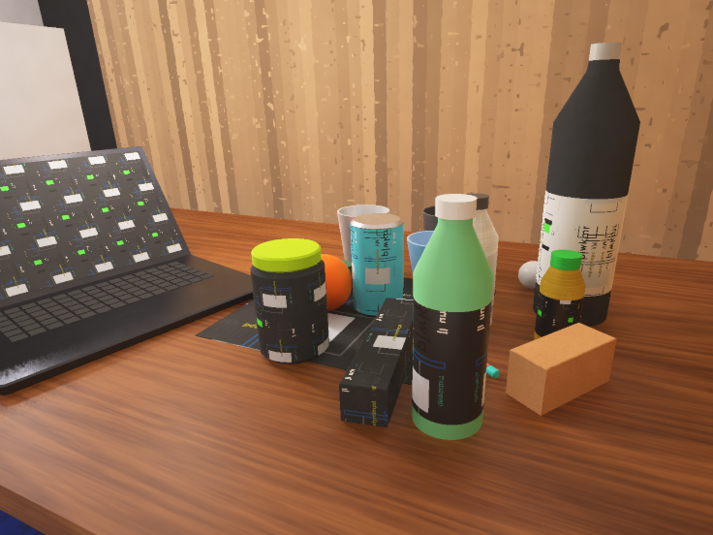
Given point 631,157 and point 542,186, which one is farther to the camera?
point 542,186

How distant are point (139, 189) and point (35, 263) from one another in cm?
20.3

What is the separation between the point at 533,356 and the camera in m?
0.418

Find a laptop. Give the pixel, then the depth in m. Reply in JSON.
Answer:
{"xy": [83, 265], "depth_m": 0.730}

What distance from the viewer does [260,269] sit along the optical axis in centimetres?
48.3

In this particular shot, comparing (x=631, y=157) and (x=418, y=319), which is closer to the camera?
(x=418, y=319)

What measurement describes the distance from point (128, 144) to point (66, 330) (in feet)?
3.275

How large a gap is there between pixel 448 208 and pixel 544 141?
0.679 m

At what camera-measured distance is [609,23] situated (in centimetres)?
81.6

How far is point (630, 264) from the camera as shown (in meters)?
0.764

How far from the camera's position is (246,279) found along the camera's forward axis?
2.354 feet

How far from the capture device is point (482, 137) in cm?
96.8

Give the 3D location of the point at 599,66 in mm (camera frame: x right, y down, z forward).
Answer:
(254, -210, 499)

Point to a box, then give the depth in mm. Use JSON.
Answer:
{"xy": [559, 367], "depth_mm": 407}

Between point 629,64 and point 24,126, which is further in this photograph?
point 24,126

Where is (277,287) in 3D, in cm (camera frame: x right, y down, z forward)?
(-7.8, 2.0, 47.3)

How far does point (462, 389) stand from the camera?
1.225ft

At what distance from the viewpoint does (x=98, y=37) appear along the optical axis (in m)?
1.337

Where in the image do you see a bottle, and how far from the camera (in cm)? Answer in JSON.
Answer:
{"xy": [450, 324], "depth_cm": 35.4}

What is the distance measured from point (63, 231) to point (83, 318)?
0.196 metres
